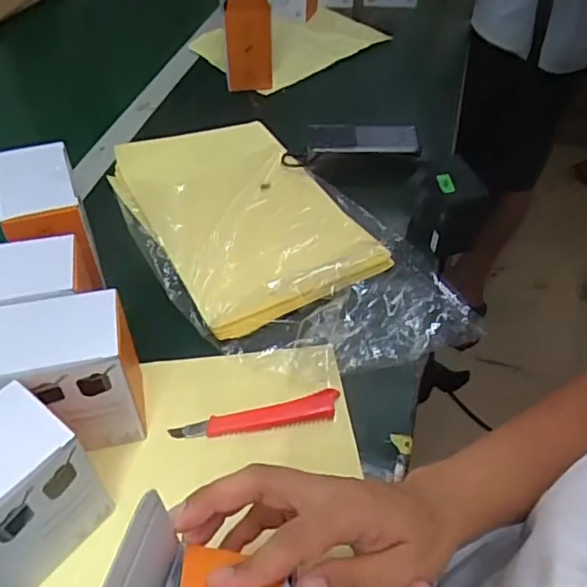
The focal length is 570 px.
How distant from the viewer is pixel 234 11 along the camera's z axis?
727mm

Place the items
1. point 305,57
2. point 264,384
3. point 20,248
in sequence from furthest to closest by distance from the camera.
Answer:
1. point 305,57
2. point 264,384
3. point 20,248

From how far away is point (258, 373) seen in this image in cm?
50.1

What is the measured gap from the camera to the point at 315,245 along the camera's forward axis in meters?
0.598

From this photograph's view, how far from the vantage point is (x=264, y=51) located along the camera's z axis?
822mm

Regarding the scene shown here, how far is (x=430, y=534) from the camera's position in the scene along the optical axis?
0.314 m

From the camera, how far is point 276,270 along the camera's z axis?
1.863 ft

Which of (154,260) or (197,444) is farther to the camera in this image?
(154,260)

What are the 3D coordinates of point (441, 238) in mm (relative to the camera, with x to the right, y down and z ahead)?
(153, -57, 588)

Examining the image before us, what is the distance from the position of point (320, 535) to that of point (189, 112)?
25.36 inches

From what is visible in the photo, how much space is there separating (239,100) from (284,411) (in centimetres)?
51.4

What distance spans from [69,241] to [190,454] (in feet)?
0.629

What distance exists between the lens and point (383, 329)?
520mm

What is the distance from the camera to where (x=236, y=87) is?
0.852 m

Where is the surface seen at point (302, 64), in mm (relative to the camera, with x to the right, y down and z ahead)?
(15, -355, 885)

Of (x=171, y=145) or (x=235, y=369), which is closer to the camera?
(x=235, y=369)

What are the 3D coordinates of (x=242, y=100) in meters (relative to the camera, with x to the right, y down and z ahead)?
(-0.073, -0.277, 0.819)

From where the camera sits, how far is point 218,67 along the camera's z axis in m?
0.874

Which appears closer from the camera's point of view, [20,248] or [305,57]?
[20,248]

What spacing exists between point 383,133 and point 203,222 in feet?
0.770

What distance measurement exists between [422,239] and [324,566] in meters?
0.398

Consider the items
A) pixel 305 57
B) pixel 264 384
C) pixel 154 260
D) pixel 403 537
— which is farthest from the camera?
pixel 305 57

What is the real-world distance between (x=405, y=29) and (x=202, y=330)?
2.389ft
